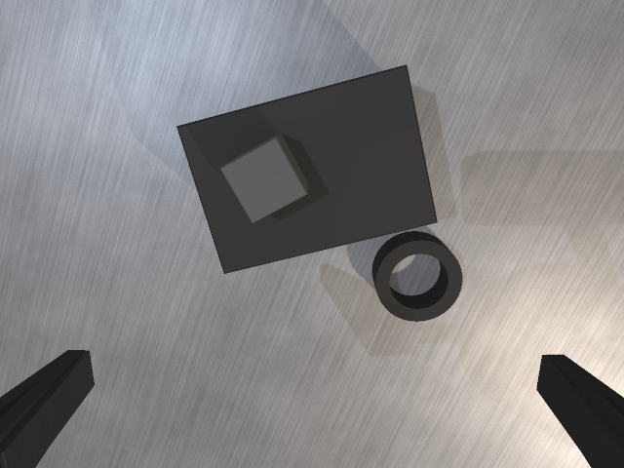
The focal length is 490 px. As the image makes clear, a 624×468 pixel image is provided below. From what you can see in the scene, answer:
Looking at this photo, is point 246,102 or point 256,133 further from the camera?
point 246,102

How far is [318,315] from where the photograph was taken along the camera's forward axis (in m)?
0.292

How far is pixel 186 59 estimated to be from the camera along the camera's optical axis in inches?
9.99

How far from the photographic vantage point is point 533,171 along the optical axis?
0.876 ft

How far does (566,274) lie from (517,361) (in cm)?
6.1

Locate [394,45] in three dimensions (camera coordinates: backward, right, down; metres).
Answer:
(-0.251, 0.043, -0.097)

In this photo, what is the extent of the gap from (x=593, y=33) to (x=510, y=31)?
0.139ft

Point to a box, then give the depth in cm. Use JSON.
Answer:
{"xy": [336, 159], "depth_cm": 19.8}

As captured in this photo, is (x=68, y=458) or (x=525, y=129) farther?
(x=68, y=458)

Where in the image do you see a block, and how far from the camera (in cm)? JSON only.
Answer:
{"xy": [265, 178], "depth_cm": 17.7}

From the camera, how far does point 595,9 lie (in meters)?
0.245

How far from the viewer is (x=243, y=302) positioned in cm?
29.0

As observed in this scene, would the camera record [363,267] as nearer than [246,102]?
No

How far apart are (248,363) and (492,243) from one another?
16.3 centimetres

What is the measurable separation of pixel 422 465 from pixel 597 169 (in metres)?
0.212

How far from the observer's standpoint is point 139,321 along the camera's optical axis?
29.4cm

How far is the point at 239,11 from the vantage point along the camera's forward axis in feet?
0.811

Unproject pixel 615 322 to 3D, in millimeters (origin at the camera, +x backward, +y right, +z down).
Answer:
(-290, 181, 53)

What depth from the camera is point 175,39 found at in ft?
0.824
